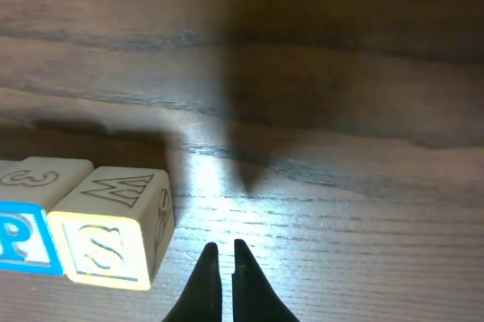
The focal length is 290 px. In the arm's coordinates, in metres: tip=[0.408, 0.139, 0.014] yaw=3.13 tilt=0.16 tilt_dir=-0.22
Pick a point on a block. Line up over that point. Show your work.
Block: pixel (111, 220)
Spot straight below the gripper: (226, 224)
Error right in the image ≈ -0.030 m
Error up in the image ≈ 0.020 m
Image right, in the arm's axes = (cos(yaw), sin(yaw)) = (cos(3.13), sin(3.13)) = (-1.000, 0.012)
Image up, in the arm's axes = (-sin(yaw), cos(yaw)) = (-0.012, -1.000)
Move = error right × image right + error up × image up = -0.030 × (-1.000, 0.012) + 0.020 × (-0.012, -1.000) = (0.030, -0.020) m
Target = tip + move = (0.408, 0.139) + (0.030, -0.020) = (0.438, 0.119) m
Length of the move = √(0.030² + (-0.020)²) = 0.036 m
Lined up before moving (within 0.02 m)? 0.036 ≥ 0.02, so no
